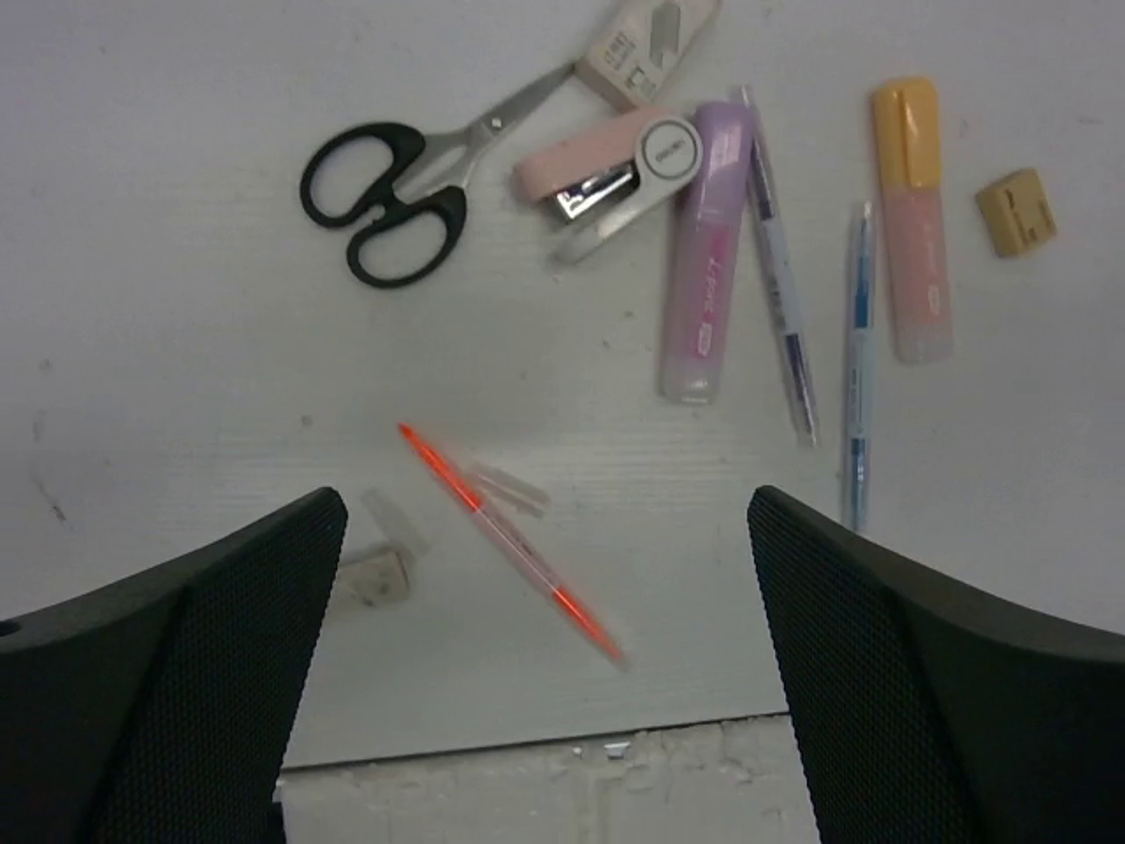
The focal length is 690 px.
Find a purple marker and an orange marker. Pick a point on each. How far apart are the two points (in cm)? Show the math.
Purple marker: pixel (707, 247), depth ≈ 27.0 cm
Orange marker: pixel (914, 218), depth ≈ 28.7 cm
Offset across the image ≈ 9.3 cm
Depth offset = 28.7 − 27.0 = 1.7 cm
Straight-line distance = √(offset across the image² + depth offset²) = √(9.3² + 1.7²) = 9.5 cm
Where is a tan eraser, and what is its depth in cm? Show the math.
Pixel: (1018, 211)
Opposite edges: (1003, 177), (1030, 250)
Span in the image = √((1030 − 1003)² + (250 − 177)²) = 78 px
Real span ≈ 3.4 cm
Depth = focal length × real span ÷ span in the image = 690 × 3.4 ÷ 78 = 30.1 cm
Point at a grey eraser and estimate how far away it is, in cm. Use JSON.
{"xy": [378, 567], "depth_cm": 27.1}
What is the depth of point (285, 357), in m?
0.262
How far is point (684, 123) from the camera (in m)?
0.251
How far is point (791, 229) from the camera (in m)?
0.290
